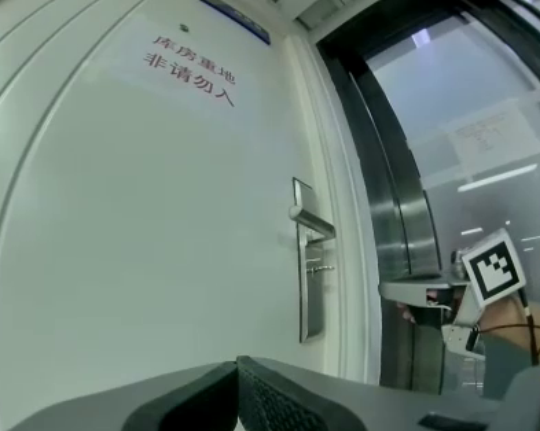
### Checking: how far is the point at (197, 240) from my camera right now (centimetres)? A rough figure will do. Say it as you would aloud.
Twenty-five centimetres.

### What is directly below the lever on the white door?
A key sticking out of the lock is just below the lever, on the same metal plate.

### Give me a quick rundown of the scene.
A closed white door with red Chinese lettering fills most of the view, with a metal lever and lock plate on its right side. To the right is a dark-framed glass panel, with a person's arm and a device carrying a black-and-white square marker in front of it. Dark gripper parts show along the bottom edge.

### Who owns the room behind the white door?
Can't tell who owns it from the photo.

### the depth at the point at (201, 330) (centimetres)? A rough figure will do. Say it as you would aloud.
Twenty-one centimetres.

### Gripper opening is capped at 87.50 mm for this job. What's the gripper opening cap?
87.50 mm

